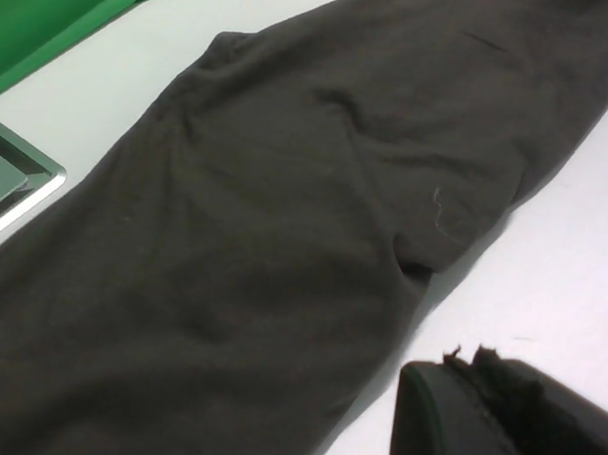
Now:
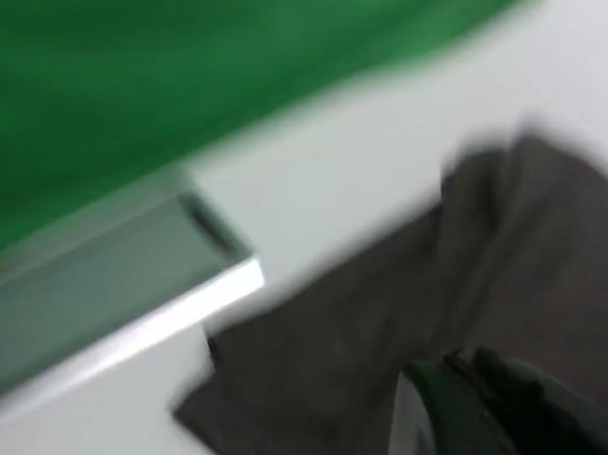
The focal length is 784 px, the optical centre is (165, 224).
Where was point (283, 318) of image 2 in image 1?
[84, 219]
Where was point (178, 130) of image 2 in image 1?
out of view
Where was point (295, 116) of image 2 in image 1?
[82, 35]
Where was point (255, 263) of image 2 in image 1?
[55, 177]
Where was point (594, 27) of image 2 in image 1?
out of view
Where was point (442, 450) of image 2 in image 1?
on the gripper
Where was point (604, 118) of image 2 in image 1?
out of view
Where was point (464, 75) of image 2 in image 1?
out of view
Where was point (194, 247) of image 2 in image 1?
out of view
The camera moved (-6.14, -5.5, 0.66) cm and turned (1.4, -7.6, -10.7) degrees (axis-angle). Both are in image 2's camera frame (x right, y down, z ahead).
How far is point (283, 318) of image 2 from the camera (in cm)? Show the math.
Match in image 1: (84, 219)
Lens distortion: small
Without the rotation = (84, 219) rotated by (-1.4, 7.6, 10.7) degrees = (188, 233)
Disparity in x = 188 - 283 = -95 px
Pixels from centre = 188 - 165 = 23 px
Depth = (focal length * move right - pixels from centre * move ahead) / disparity = (784 * (-6.14) - 23 * 0.66) / (-95) = (-4813.76 - 15.18) / (-95) = -4828.94 / (-95) = 50.8 cm
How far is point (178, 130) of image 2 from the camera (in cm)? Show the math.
Match in image 1: out of view, so can't triangulate
Depth ~ 60.7 cm
